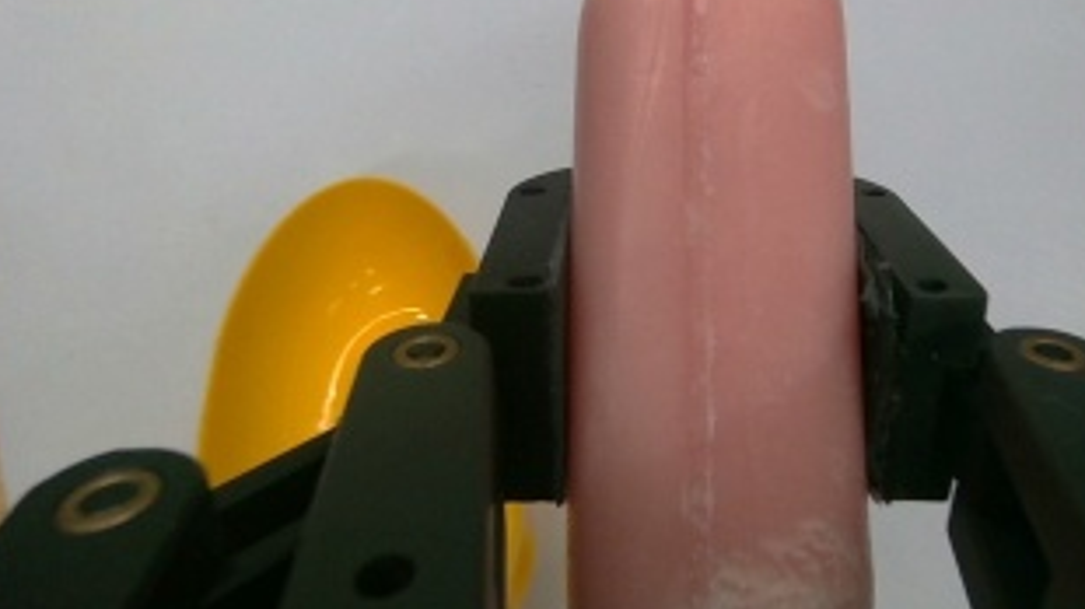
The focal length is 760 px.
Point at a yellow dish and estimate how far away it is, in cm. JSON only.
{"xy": [362, 264], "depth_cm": 20.2}
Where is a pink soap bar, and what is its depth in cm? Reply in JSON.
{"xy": [715, 418], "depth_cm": 7.3}
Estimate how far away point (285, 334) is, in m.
0.192
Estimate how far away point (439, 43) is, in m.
0.280
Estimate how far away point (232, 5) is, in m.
0.285
